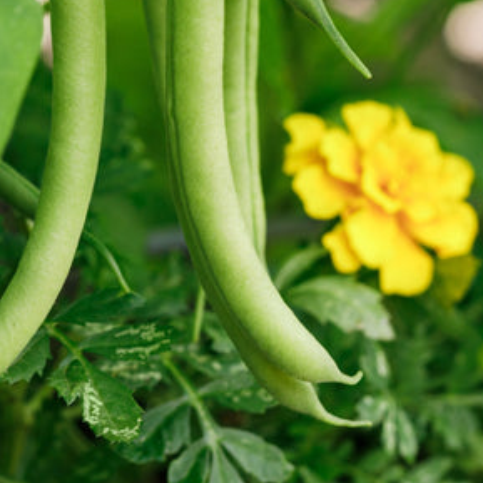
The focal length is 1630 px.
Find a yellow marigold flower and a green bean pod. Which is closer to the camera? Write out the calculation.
Yellow marigold flower: pixel (381, 193), depth ≈ 37.0 cm
Green bean pod: pixel (208, 12), depth ≈ 27.3 cm
Depths: 27.3 < 37.0
Closer to the camera: green bean pod
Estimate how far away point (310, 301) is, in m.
0.356
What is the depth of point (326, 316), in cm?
35.1
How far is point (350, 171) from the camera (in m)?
0.372
